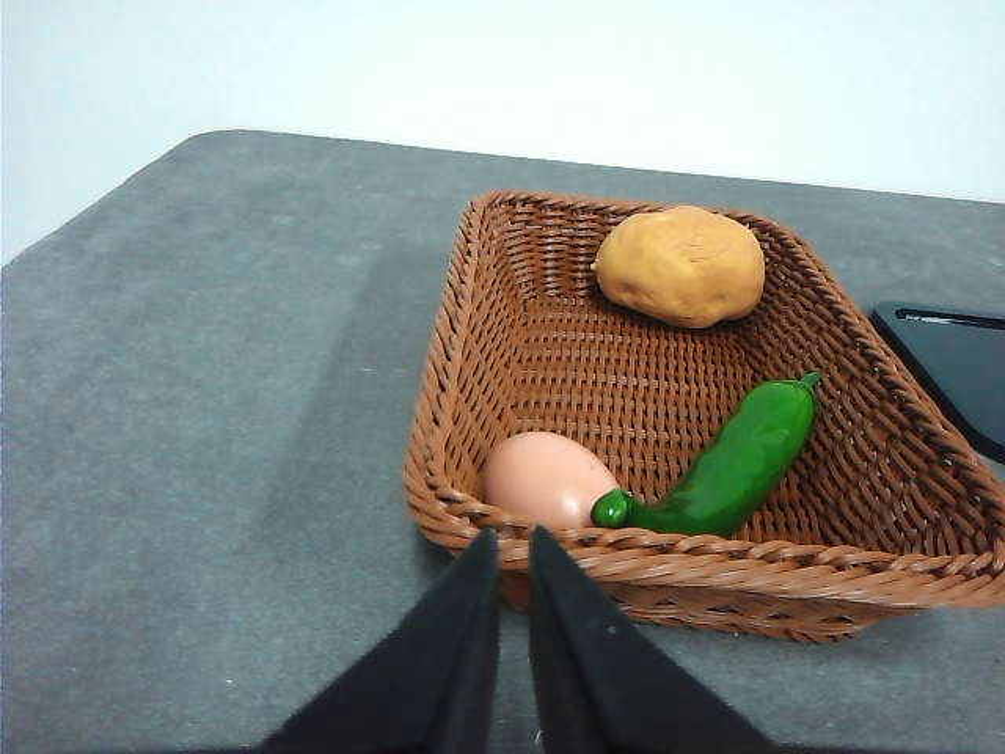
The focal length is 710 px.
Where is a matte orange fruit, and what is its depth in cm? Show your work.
Position in the image: (679, 264)
Opposite edges: (608, 235), (760, 295)
Size in the image = √((760 - 608)² + (295 - 235)²) = 163 px
True size ≈ 9.1 cm
Depth = focal length × true size / size in the image = 710 × 9.1 / 163 = 39.6 cm
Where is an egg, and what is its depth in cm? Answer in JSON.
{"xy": [548, 479], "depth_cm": 24.4}
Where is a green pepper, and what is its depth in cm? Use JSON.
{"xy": [730, 462], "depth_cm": 27.9}
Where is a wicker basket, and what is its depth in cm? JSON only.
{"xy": [473, 336], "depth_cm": 30.6}
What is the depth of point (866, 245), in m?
0.604
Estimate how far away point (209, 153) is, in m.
0.640
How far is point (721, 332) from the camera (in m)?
0.419
